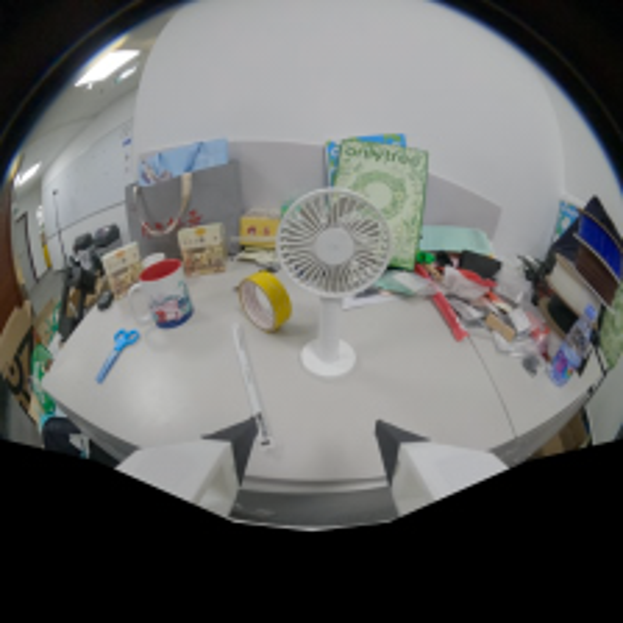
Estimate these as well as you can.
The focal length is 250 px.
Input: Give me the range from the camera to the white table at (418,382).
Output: 284mm.
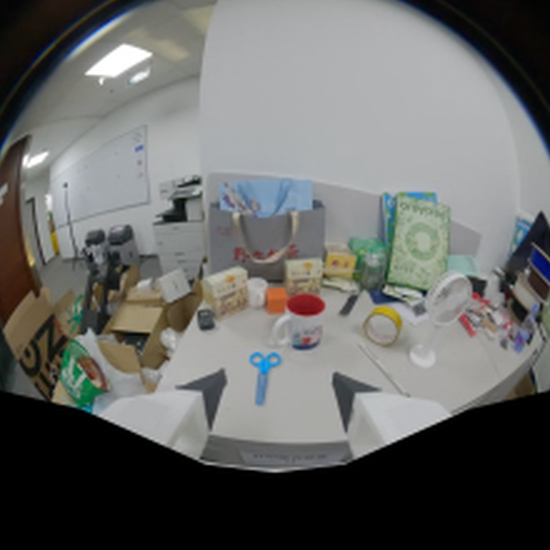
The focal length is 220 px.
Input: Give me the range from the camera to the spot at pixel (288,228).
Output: 564mm.
